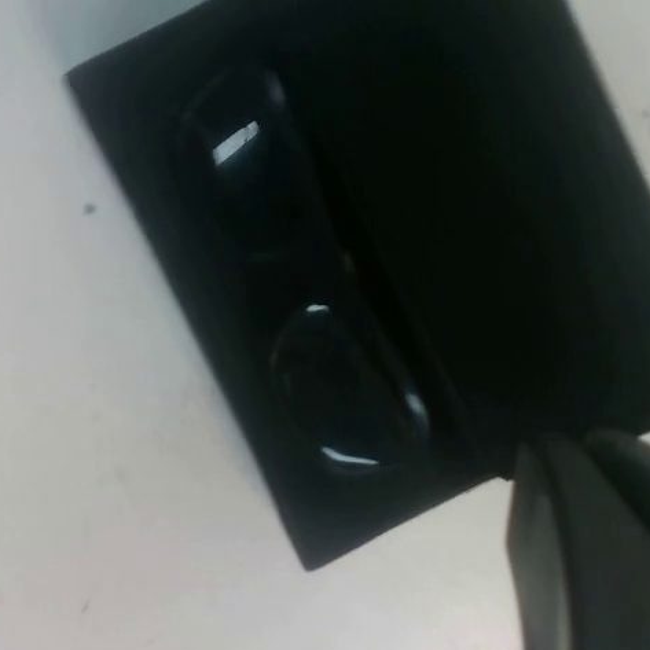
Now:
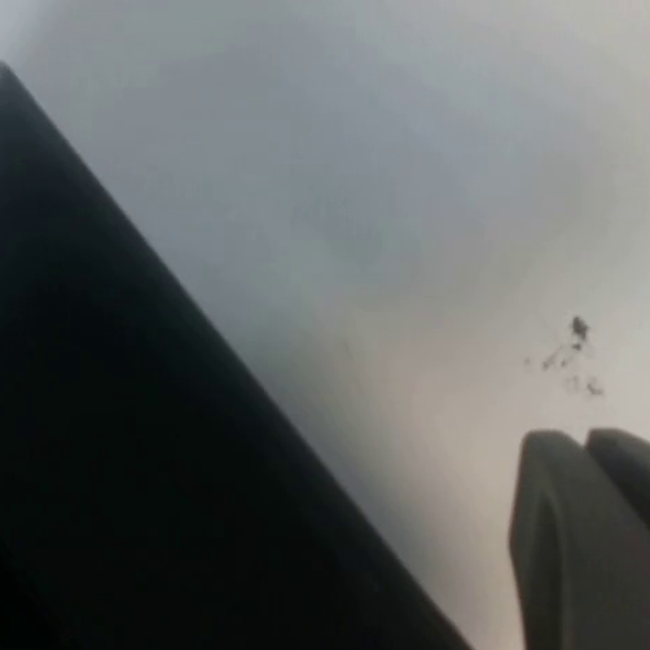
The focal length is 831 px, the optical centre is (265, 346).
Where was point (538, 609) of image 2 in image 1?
on the gripper
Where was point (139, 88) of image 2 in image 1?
out of view
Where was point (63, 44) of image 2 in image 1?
out of view
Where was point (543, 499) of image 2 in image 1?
on the gripper
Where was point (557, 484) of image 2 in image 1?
on the gripper
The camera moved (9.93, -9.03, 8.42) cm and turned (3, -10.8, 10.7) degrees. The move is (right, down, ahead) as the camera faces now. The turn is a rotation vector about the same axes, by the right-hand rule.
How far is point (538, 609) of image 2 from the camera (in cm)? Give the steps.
Match in image 1: it moves with the camera, so can't triangulate
Depth: about 10.7 cm
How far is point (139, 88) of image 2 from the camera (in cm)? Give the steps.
Match in image 1: out of view, so can't triangulate
Depth: about 19.2 cm
